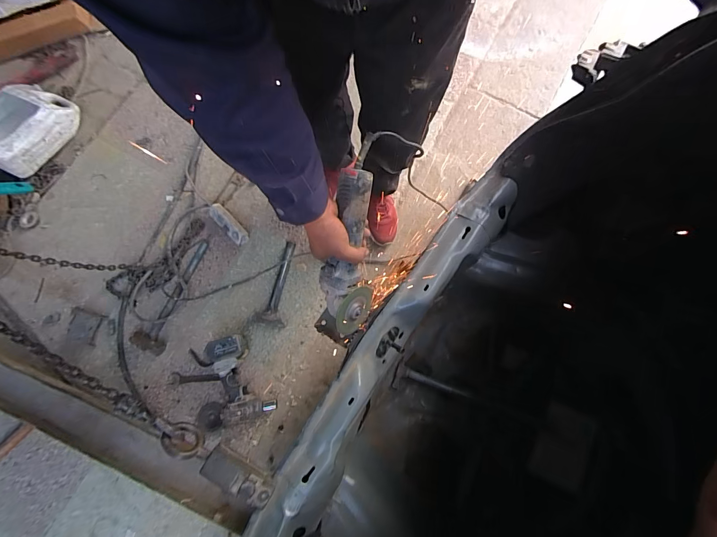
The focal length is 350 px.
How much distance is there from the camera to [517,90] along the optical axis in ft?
4.522

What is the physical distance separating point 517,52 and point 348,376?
1.492m

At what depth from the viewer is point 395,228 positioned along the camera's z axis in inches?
47.56

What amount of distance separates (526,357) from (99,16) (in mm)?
1105

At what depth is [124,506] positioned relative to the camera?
104.5 cm

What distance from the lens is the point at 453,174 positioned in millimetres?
1278

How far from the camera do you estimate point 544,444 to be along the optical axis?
37.37 inches

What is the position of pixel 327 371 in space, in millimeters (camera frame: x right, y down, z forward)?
(-99, 332, 1117)

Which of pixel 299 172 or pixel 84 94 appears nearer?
pixel 299 172

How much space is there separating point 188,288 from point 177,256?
12.3 centimetres

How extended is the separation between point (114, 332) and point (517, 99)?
67.57 inches

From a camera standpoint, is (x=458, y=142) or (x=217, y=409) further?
(x=458, y=142)

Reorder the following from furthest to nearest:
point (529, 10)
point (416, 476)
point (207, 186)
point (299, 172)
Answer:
point (529, 10), point (207, 186), point (416, 476), point (299, 172)

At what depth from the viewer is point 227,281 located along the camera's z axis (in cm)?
120.5

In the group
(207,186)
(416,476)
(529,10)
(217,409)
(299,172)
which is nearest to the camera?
(299,172)

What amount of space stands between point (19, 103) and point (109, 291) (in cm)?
72.0

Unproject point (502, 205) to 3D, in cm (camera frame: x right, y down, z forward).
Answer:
(30.5, -13.3, 73.2)

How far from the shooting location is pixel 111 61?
4.816ft

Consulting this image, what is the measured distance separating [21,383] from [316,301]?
981 mm

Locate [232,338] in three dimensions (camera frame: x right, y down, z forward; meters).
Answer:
(-0.394, 0.219, 1.084)

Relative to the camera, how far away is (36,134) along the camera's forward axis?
1.221 m

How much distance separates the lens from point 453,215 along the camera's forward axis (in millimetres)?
705

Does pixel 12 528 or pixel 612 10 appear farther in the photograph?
pixel 612 10
